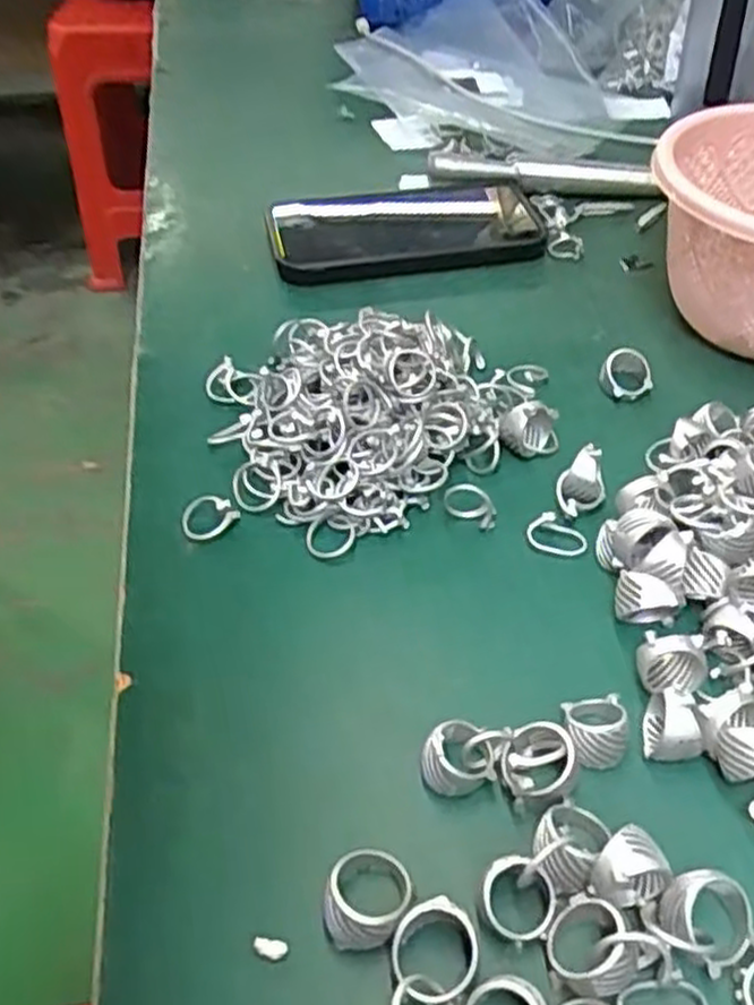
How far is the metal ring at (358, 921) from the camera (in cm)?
24.6
